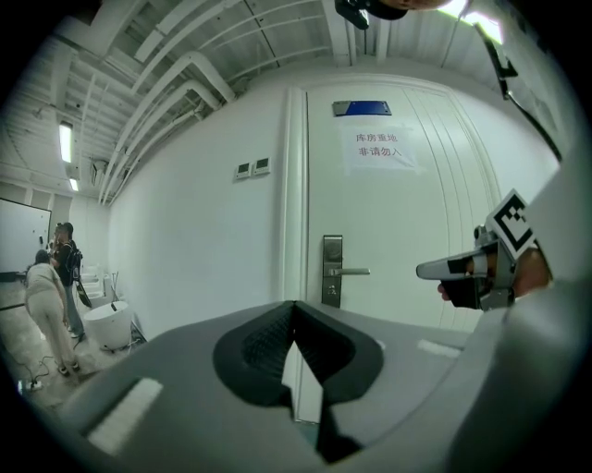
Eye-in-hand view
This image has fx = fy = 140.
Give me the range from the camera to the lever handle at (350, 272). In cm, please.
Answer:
About 42.9cm
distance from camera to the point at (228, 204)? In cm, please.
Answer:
About 66.0cm
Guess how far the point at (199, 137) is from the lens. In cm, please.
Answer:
About 84.0cm
